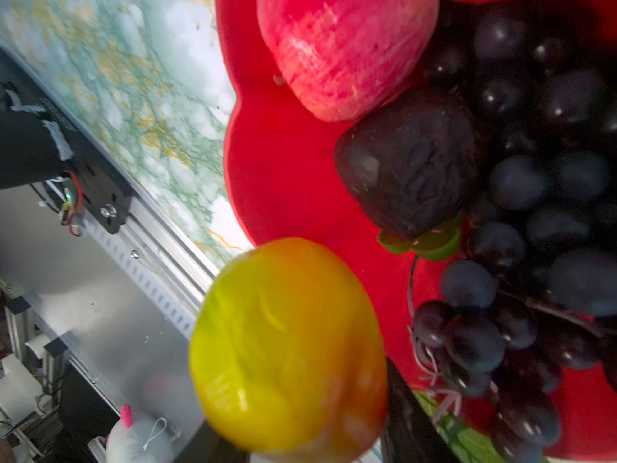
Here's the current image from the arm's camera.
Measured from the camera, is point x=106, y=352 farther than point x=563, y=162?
yes
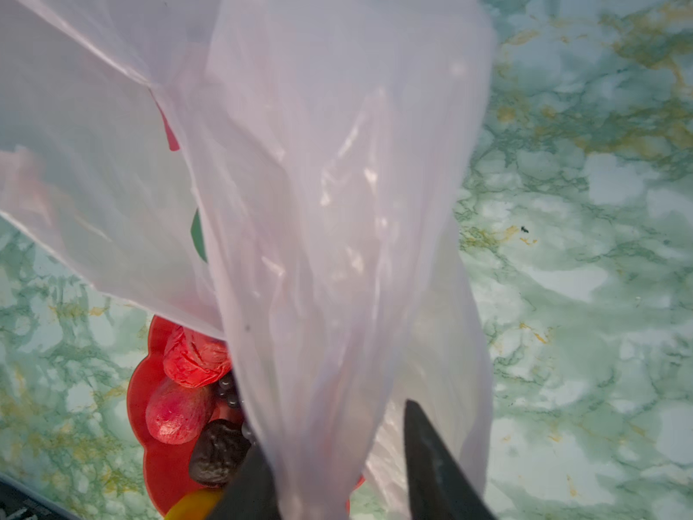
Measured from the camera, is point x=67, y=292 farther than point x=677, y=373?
yes
